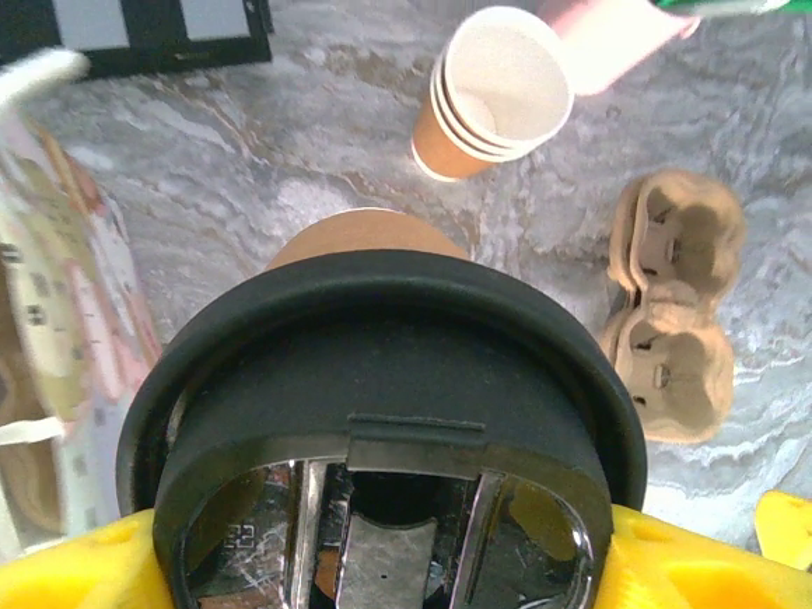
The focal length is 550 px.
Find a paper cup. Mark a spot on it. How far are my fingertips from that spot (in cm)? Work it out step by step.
Where the fingertips would meet: at (378, 543), depth ~ 9.3 cm
Paper cup: at (506, 62), depth ~ 34.8 cm
Ahead = object depth - fingertip depth = 34.8 - 9.3 = 25.5 cm
Right of the fingertips ~ 8.5 cm
Down from the fingertips ~ -21.0 cm
Distance = sqrt(ahead**2 + right**2 + down**2) = sqrt(25.5**2 + 8.5**2 + (-21.0)**2) = 34.1 cm
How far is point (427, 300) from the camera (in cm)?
7.5
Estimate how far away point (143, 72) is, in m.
0.399
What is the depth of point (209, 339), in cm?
7.5
